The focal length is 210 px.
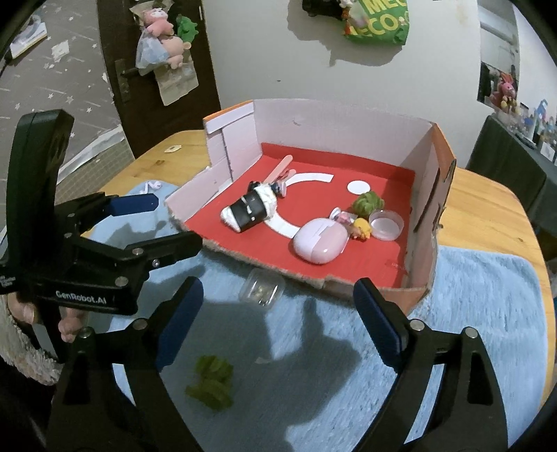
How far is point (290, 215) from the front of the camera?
25.9cm

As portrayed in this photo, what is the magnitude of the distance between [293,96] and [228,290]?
133.5cm

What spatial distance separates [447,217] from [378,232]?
132 millimetres

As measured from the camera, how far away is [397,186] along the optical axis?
27.1 centimetres

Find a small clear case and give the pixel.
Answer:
[261,289]

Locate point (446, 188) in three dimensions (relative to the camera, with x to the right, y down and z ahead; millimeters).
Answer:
(138, -27, 134)

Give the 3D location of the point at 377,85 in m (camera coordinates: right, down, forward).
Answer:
(0.552, -0.753, 0.915)

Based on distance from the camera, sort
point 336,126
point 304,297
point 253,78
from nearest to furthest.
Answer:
point 304,297, point 336,126, point 253,78

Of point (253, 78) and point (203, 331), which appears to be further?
point (253, 78)

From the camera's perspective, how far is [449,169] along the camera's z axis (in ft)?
0.404

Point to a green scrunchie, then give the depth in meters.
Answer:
(211,382), 0.113 meters

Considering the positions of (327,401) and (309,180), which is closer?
(327,401)

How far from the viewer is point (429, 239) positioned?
0.513 ft

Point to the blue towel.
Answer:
[470,313]

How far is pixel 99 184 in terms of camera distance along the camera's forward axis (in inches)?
31.28

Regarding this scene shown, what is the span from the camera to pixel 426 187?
0.210 m

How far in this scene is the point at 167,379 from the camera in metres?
0.130

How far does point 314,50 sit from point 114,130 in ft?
3.833

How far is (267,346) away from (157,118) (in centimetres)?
135.0

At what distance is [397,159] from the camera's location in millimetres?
255
